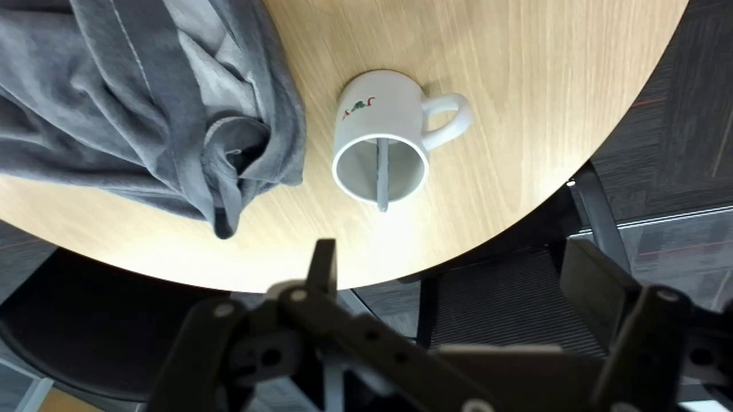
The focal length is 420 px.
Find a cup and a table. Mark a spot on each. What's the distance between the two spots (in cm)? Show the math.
Cup: pixel (378, 106), depth ≈ 38.3 cm
Table: pixel (544, 75), depth ≈ 42.3 cm
Gap in the image plane ≈ 17.3 cm
Depth gap = 42.3 − 38.3 = 4.0 cm
Distance = √(gap in the image plane² + depth gap²) = √(17.3² + 4.0²) = 17.8 cm
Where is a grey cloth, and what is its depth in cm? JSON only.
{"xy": [144, 97], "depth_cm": 39.2}
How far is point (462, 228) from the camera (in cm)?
59.2
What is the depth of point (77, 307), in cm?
88.9
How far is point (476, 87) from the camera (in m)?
0.43
